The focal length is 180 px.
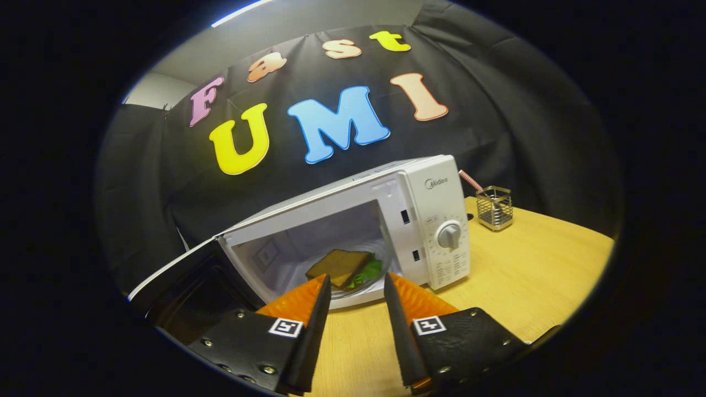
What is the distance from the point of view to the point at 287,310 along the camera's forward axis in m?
0.081

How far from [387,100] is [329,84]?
264 mm

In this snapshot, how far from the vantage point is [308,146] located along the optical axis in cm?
64.0

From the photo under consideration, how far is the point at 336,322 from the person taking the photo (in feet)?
0.817

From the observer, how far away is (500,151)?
0.553 m

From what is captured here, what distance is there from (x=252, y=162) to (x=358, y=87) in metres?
0.569

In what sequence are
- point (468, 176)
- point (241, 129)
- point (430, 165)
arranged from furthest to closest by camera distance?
point (241, 129) > point (468, 176) > point (430, 165)

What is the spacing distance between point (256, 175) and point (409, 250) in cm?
66.3

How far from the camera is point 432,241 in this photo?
0.232 m

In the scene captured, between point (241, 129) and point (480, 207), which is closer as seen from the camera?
point (480, 207)

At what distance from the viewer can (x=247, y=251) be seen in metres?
0.261

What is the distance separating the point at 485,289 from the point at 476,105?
80.6 cm

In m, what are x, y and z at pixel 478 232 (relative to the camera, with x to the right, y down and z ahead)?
(0.327, 0.085, 0.409)

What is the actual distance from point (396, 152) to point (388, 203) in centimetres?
50.3

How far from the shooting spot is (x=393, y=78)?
0.596m

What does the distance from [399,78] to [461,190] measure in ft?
2.387

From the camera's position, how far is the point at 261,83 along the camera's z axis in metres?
0.574

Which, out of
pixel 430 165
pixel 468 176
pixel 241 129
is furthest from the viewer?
pixel 241 129

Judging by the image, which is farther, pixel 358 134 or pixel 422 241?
pixel 358 134

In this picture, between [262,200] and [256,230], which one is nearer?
[256,230]

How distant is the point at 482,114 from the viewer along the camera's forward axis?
0.544 m

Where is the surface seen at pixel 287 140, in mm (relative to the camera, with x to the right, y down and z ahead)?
(-277, -293, 630)

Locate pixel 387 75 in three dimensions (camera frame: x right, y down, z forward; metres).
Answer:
(0.131, -0.668, 0.597)
